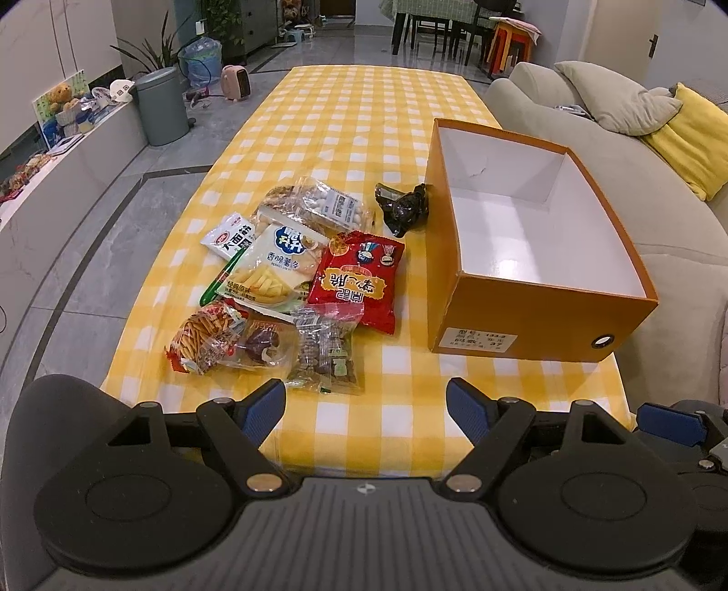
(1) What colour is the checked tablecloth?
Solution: The tablecloth is yellow and white.
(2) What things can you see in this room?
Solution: I can see a table with a checked cloth, some snack packets, an open box, a sofa with cushions, a bin and a potted plant.
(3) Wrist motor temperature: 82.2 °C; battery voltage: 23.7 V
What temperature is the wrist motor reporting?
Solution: 82.2 °C
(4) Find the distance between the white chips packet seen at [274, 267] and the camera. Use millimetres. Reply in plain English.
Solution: The estimated depth of the white chips packet seen at [274, 267] from the camera is 339 millimetres.
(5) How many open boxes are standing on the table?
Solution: Just one.
